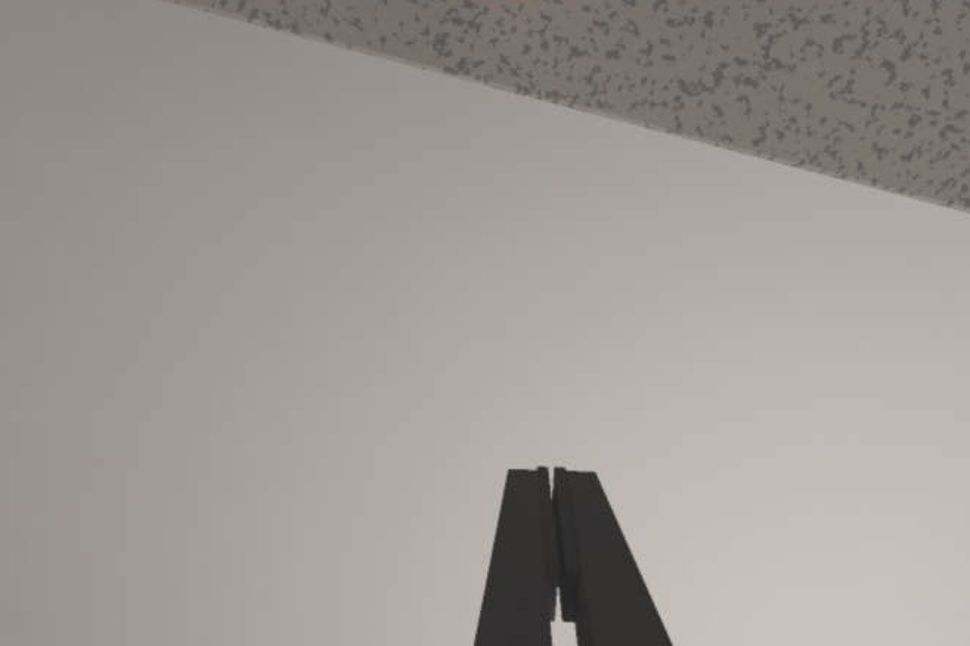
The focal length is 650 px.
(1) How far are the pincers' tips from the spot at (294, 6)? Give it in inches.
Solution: 8.7in
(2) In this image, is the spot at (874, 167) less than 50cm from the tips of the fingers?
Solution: yes
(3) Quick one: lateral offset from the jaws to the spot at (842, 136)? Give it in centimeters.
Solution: right by 13.2cm
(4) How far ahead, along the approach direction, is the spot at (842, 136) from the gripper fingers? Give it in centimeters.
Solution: 18.1cm
